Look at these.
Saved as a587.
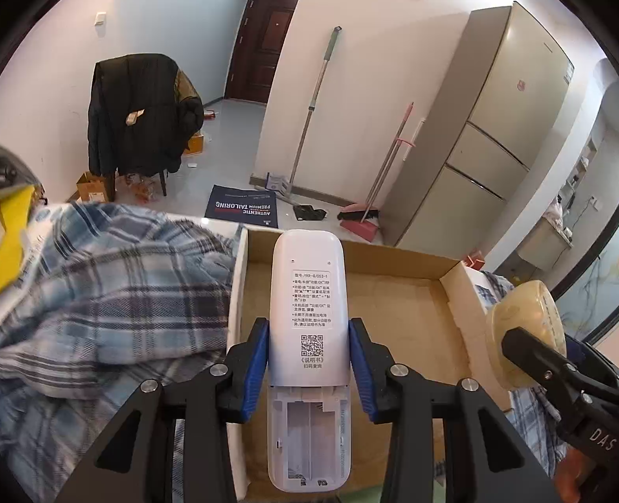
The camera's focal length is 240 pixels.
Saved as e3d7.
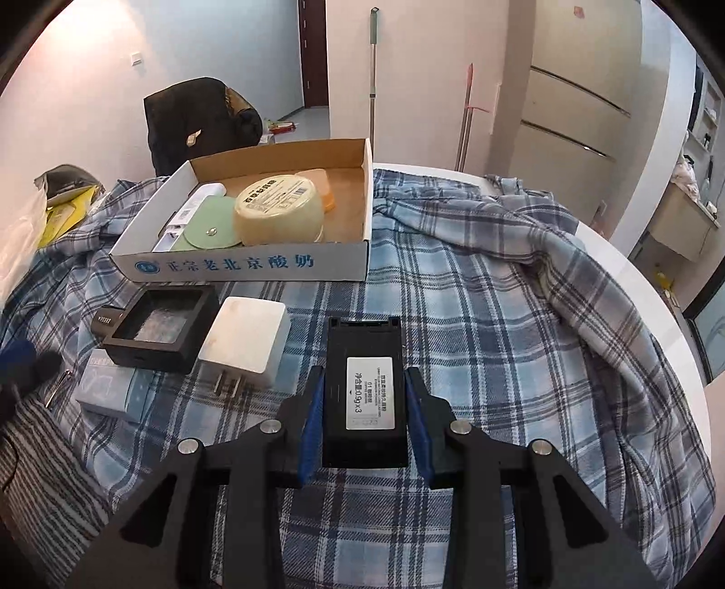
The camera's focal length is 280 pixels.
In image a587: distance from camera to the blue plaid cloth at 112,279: 0.138 m
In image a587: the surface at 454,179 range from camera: 1.002 m
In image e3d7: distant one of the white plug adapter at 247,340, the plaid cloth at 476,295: The plaid cloth
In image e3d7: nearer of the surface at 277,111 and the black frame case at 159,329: The black frame case at 159,329
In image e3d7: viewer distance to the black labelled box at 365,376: 0.111 m
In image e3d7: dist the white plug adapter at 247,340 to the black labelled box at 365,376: 0.076 m
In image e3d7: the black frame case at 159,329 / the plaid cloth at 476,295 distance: 0.235 m
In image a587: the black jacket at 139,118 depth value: 0.784 m
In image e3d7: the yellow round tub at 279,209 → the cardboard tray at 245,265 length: 0.047 m
